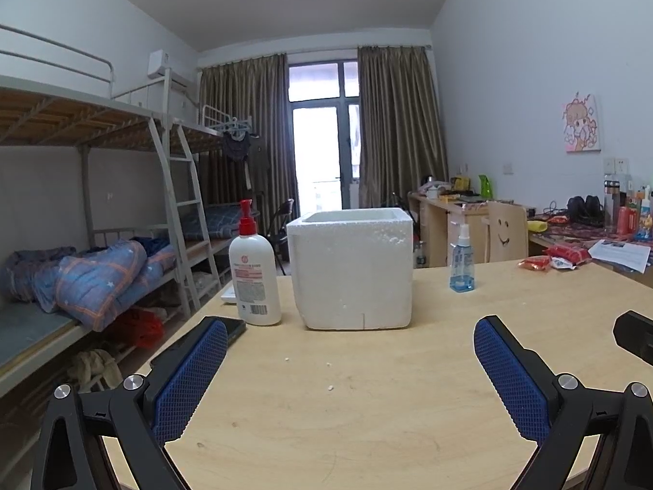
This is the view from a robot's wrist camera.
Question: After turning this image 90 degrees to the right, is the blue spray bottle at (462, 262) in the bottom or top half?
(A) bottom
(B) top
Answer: (A) bottom

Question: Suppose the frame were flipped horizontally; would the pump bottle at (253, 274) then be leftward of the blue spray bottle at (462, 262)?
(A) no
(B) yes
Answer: (A) no

